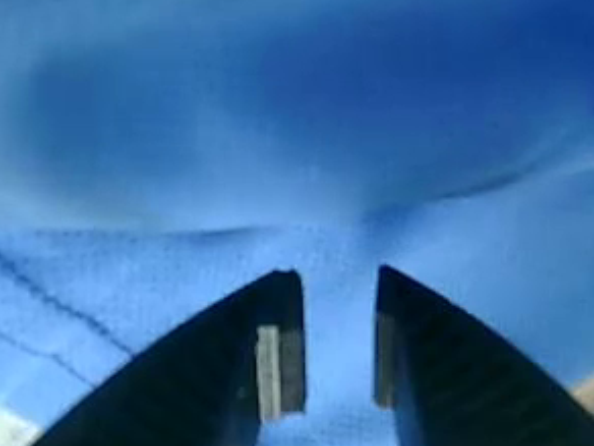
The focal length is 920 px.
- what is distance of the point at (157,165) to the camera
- Around 4.7 in.
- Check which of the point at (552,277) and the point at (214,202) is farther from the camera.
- The point at (552,277).
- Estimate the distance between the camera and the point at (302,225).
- Around 5.5 in.
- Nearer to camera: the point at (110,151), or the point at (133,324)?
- The point at (110,151).
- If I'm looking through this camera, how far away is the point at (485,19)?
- Around 4.8 in.
